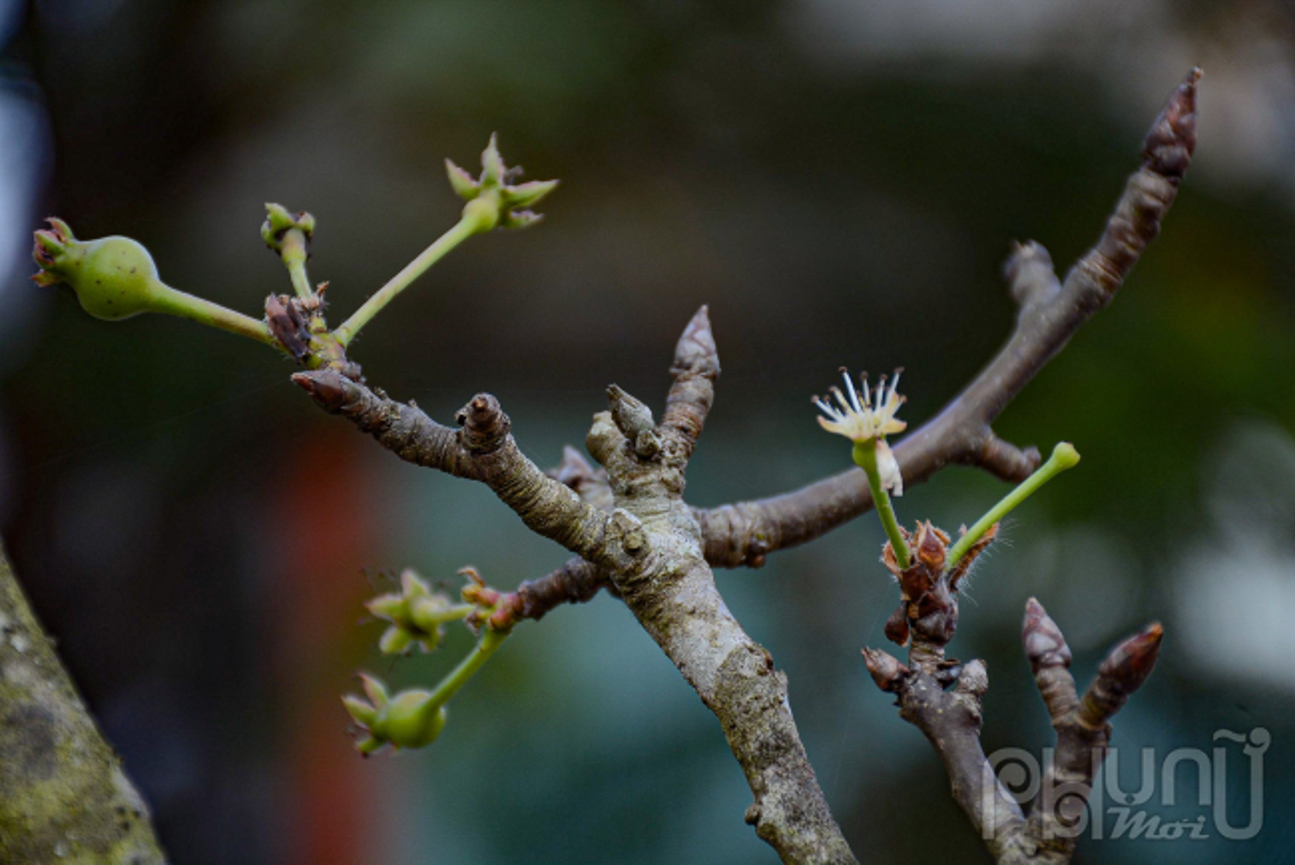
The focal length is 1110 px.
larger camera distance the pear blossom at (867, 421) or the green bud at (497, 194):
The green bud.
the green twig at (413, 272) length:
2.8 cm.
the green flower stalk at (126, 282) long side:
3.3 cm.
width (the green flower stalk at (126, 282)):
1.0 cm.
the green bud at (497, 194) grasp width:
1.5 cm.
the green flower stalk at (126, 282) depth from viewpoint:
14.3 cm.
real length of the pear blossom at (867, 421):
1.7 cm.
